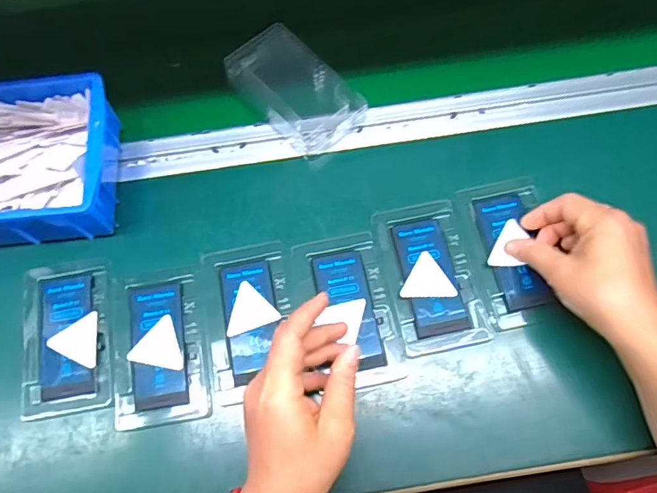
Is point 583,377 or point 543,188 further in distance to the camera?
point 543,188

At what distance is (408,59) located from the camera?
1.233 meters

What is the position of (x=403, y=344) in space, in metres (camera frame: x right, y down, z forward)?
(0.061, 0.080, 0.406)

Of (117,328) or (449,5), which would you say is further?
(449,5)

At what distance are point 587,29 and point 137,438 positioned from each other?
3.652 ft

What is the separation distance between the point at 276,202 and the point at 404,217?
11.7 centimetres

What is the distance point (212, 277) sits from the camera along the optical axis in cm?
43.0

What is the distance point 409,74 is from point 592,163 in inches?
32.78

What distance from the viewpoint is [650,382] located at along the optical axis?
35.2cm

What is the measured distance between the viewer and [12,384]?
1.318 feet

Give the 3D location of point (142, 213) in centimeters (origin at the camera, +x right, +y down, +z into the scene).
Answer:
(-17.3, -3.1, 46.4)

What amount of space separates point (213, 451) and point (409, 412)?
156mm

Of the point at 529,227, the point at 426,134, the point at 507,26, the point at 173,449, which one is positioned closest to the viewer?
the point at 173,449

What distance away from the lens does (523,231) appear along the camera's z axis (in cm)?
42.9

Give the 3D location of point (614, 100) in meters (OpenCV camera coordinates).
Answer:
(0.287, -0.146, 0.509)

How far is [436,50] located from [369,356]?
100.3cm

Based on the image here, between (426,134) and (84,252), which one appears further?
(426,134)

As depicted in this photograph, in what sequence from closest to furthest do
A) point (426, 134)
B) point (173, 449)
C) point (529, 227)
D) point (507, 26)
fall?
point (173, 449)
point (529, 227)
point (426, 134)
point (507, 26)

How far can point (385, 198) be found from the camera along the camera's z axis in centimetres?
45.3

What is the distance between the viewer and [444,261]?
16.94 inches

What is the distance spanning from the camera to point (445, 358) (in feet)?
1.335

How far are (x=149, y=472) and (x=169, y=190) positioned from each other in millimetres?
247

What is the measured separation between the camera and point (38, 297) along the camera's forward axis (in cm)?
42.2
